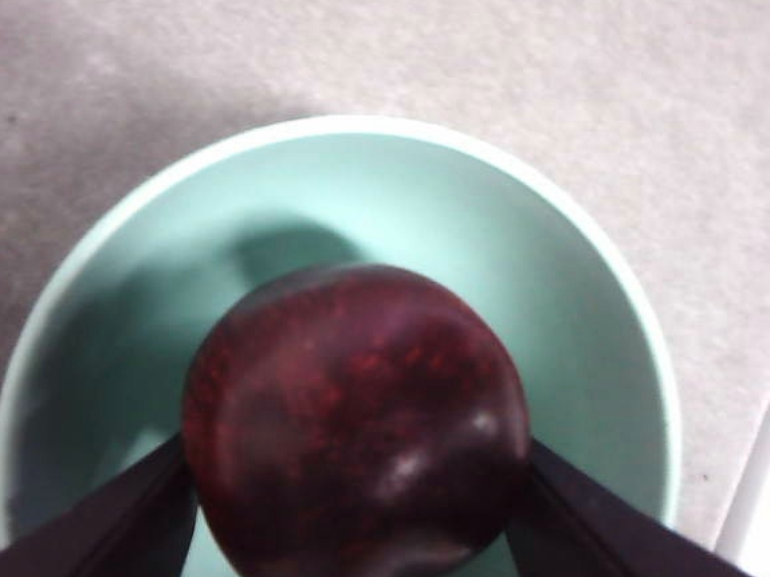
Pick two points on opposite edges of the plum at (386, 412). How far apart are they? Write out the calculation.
Real size ≈ 5.2 cm
Endpoints: (199, 499), (509, 357)
Size in pixels = √((509 − 199)² + (499 − 357)²) = 341 px
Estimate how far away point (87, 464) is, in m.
0.123
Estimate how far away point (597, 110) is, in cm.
18.1
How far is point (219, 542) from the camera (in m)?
0.091
